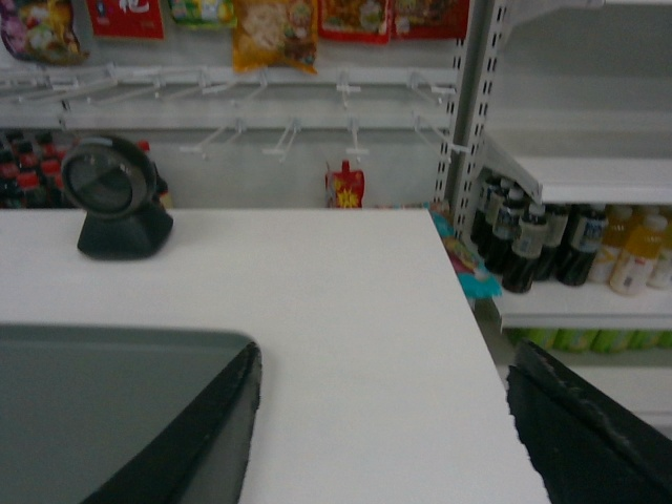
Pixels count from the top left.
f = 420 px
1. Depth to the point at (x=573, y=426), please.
7.5 centimetres
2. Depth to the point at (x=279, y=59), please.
85.1 centimetres
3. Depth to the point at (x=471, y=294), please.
82.6 centimetres
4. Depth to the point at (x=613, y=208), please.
90.2 centimetres
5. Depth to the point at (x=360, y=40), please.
85.4 centimetres
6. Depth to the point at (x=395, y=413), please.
32.6 centimetres
